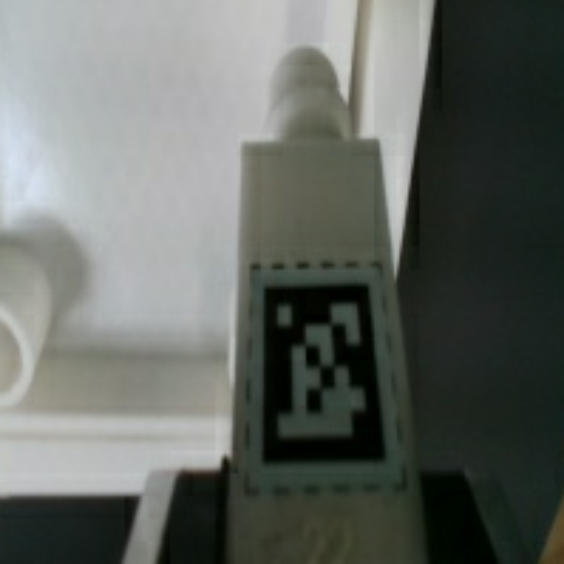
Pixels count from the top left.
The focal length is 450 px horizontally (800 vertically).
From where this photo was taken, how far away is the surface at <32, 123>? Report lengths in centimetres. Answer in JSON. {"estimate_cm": 18.5}
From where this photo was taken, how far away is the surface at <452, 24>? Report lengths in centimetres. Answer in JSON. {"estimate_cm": 18.9}
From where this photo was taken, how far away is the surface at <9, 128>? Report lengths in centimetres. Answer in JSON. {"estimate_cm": 18.5}
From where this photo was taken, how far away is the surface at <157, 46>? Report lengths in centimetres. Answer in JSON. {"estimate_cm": 18.0}
